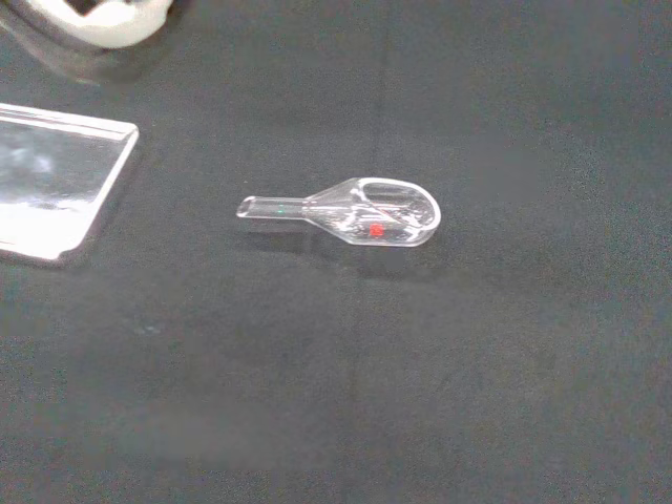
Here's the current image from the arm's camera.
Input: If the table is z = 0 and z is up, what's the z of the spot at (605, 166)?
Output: around 0 mm
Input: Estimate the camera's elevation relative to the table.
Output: around 270 mm
